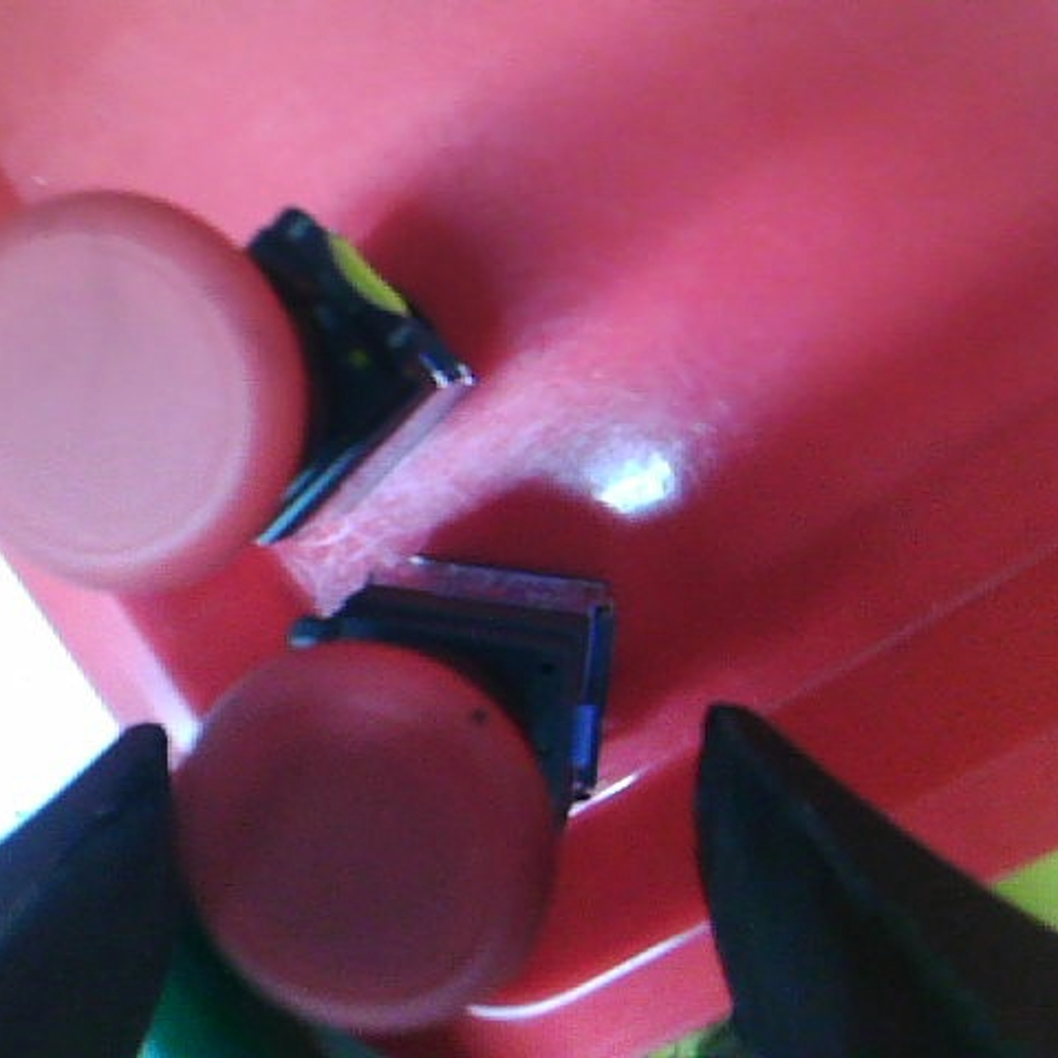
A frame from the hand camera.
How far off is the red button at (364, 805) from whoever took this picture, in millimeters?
I'd estimate 98 millimeters.
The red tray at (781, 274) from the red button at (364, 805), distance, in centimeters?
That's roughly 9.9 centimeters.
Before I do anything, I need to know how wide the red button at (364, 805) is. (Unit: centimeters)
It measures about 3.6 centimeters.
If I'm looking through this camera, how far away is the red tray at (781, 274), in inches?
The depth is 6.1 inches.
